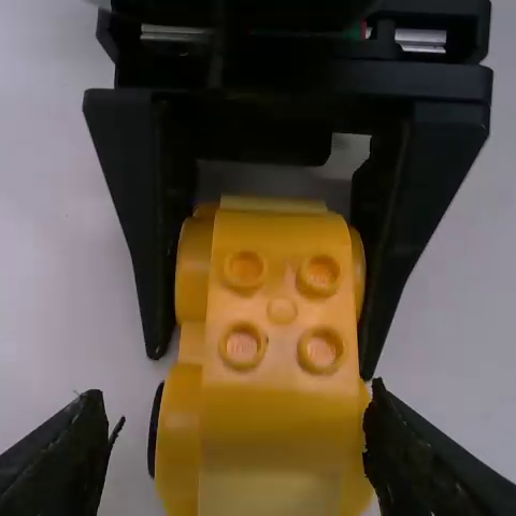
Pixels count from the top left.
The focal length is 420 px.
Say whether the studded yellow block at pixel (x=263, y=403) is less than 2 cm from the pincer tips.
yes
